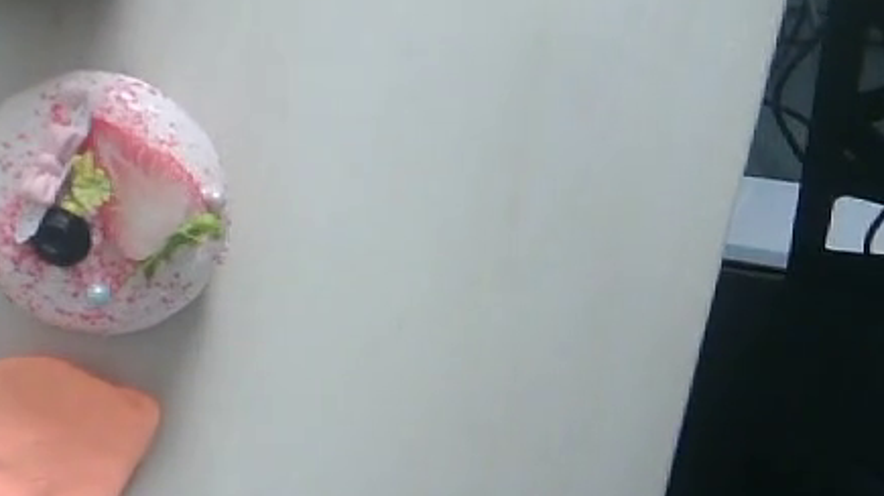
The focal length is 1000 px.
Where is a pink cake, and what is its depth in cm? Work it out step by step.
Location: (94, 179)
Edges: (96, 72), (96, 332)
Span in pixels = 332 - 72 = 260 px
True span ≈ 6.7 cm
Distance from the camera = focal length * true span / span in pixels = 1000 * 6.7 / 260 = 25.8 cm
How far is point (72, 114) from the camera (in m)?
0.253
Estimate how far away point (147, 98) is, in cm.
26.2
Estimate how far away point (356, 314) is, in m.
0.311
